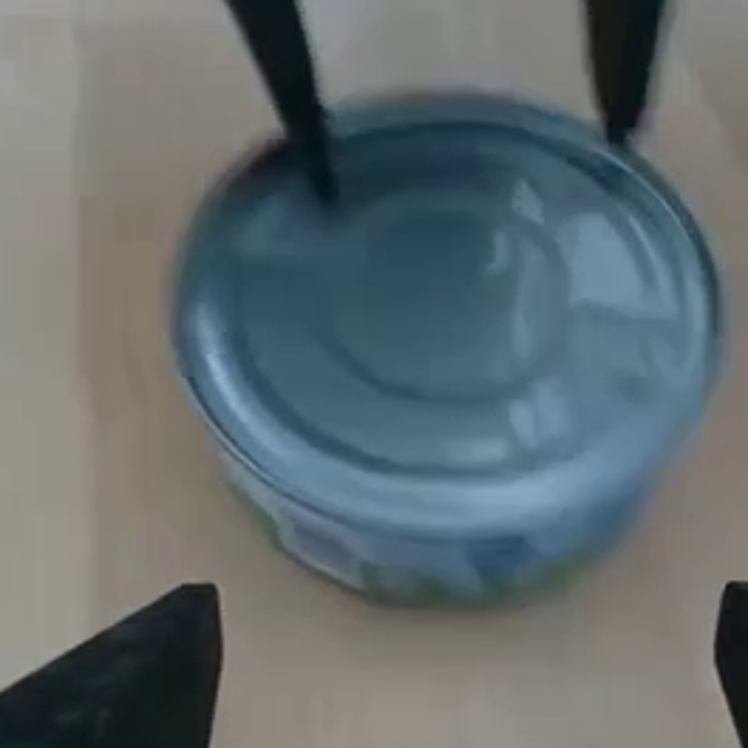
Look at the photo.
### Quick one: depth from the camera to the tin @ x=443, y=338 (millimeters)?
154 millimeters

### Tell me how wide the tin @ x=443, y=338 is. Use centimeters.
9.0 centimeters

